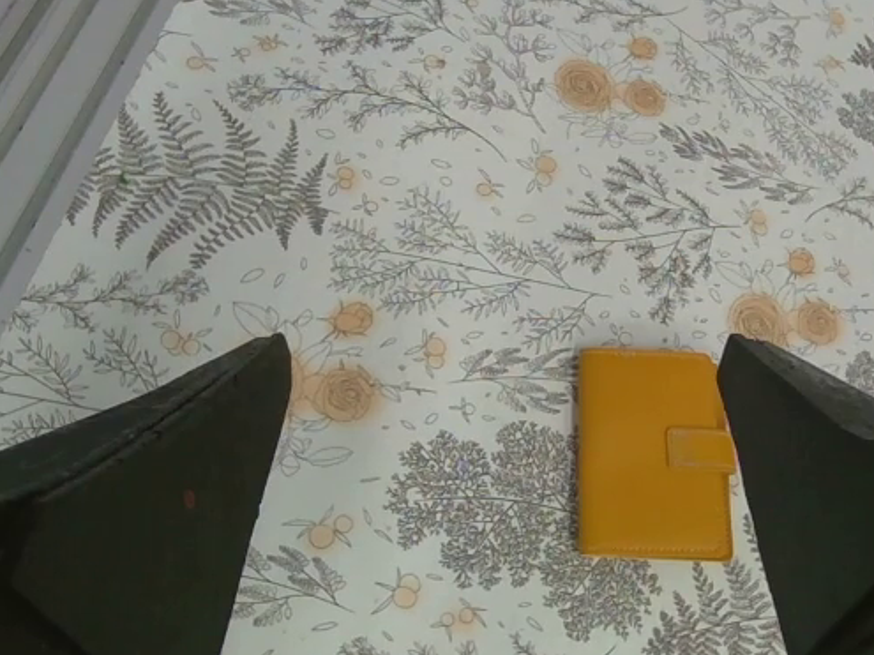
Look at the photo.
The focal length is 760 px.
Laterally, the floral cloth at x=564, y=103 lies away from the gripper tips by 2.7 centimetres right.
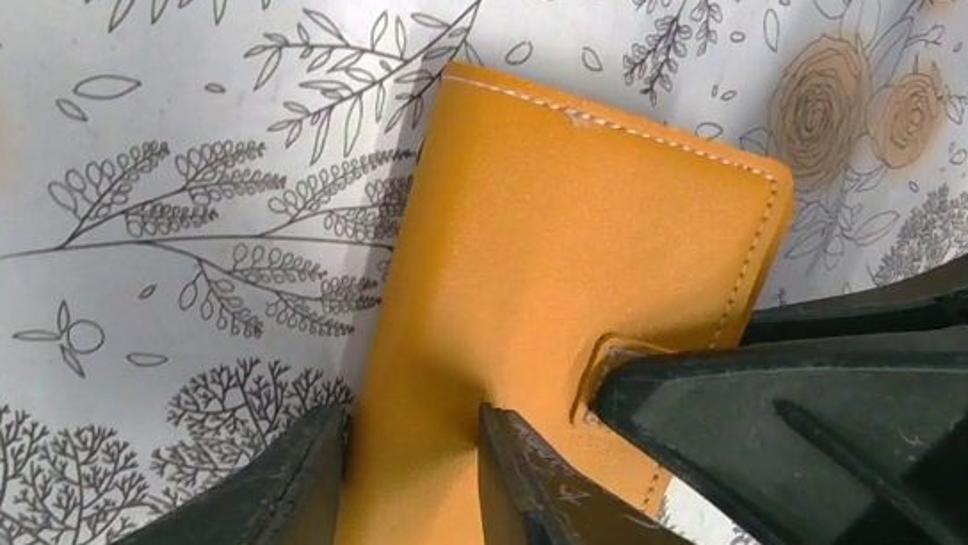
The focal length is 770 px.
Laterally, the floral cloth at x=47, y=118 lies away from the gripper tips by 5.3 centimetres left.
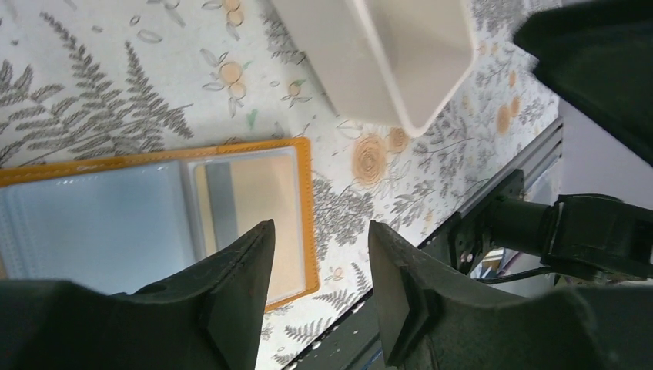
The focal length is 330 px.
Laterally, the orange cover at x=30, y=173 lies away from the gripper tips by 11.2 centimetres left.
